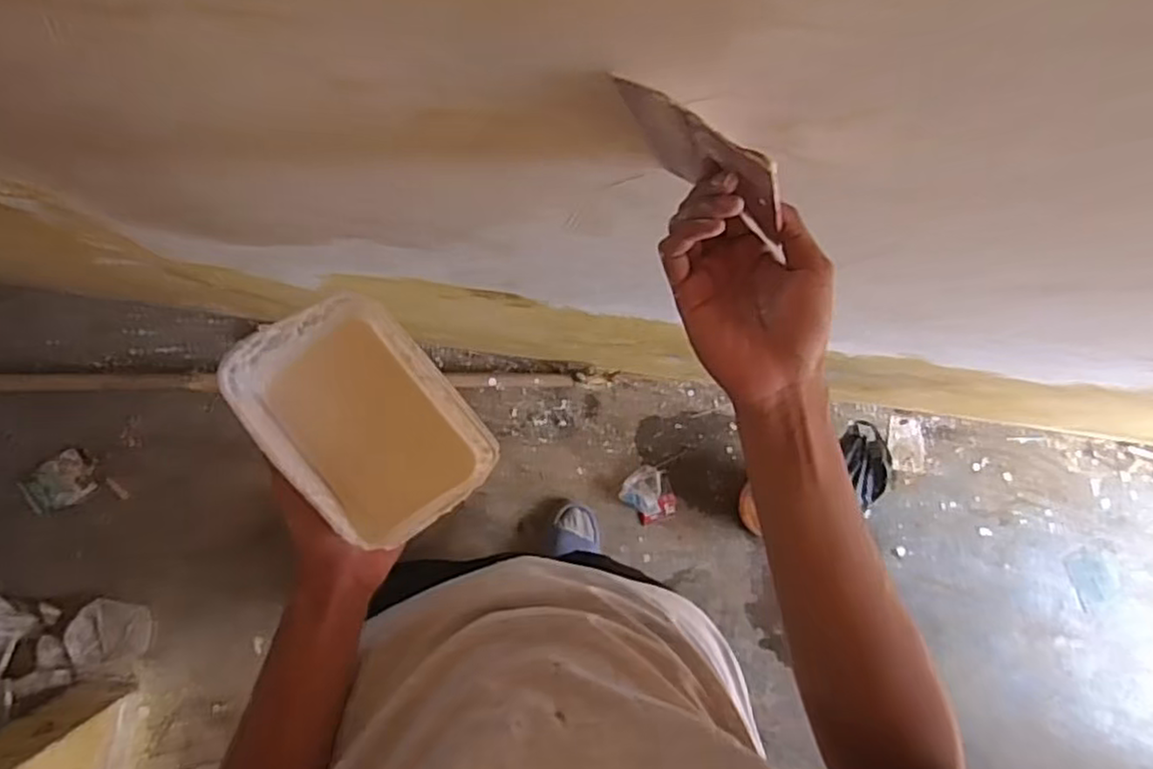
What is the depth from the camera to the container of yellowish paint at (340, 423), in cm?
49.2
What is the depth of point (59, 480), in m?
1.331
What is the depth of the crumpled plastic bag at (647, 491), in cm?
149.7
